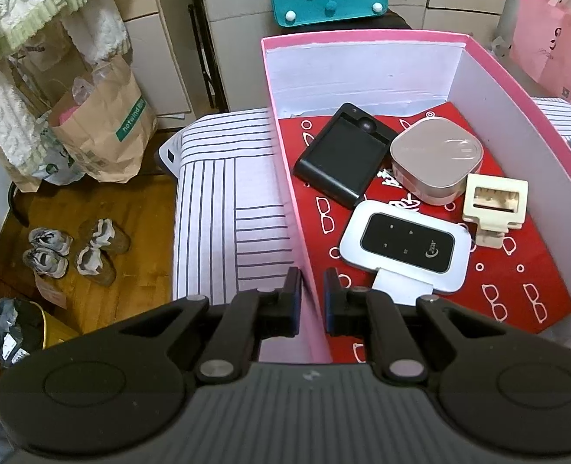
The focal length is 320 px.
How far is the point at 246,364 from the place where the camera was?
65mm

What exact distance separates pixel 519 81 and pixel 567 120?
0.72 meters

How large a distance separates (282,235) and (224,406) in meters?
0.21

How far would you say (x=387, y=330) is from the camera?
0.245ft

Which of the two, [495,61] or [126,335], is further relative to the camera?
[495,61]

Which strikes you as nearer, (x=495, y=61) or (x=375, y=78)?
(x=495, y=61)

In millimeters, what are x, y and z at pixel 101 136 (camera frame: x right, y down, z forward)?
(-545, -264, 812)

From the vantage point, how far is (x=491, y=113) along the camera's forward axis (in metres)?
0.24

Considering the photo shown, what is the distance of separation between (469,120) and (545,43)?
0.77m

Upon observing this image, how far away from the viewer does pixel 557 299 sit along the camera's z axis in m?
0.18

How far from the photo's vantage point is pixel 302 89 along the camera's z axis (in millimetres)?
279

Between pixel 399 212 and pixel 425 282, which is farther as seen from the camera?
pixel 399 212

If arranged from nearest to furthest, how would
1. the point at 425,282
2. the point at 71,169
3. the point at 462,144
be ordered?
the point at 425,282, the point at 462,144, the point at 71,169

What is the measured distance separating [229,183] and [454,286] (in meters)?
0.21

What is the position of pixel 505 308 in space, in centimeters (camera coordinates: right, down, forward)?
(15.9, 6.0, 19.4)

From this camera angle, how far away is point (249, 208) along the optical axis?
27.8 cm

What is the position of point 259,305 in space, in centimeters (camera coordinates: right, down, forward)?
(-0.8, 2.2, 9.4)

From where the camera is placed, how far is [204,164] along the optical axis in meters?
0.31

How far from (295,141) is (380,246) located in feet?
0.40

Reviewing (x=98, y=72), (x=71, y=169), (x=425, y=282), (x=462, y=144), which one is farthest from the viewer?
(x=71, y=169)

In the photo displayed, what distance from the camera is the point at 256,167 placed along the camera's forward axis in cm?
30.0

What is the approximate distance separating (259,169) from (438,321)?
0.25 m

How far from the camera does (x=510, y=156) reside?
0.23 m
